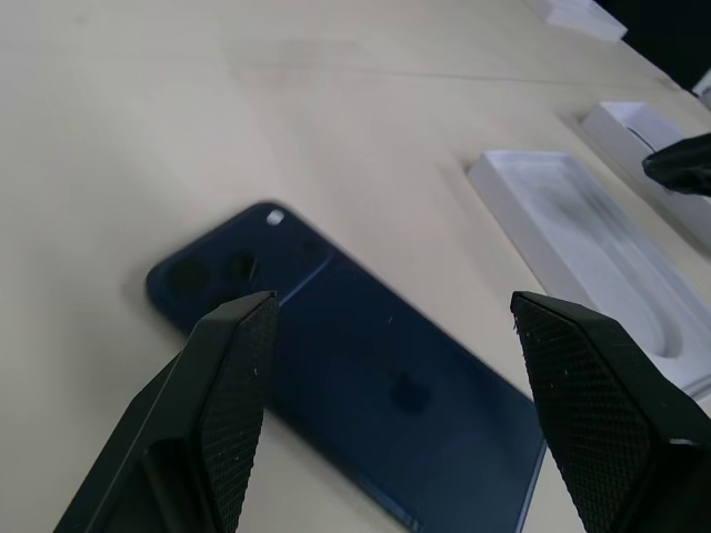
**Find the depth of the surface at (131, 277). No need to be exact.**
6 inches

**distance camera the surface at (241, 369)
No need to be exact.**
3 inches

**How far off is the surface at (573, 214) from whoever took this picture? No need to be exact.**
12 inches

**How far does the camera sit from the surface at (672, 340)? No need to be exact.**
10 inches

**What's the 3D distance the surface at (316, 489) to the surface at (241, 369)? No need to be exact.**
3 inches

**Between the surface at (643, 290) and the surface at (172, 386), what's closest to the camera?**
the surface at (172, 386)

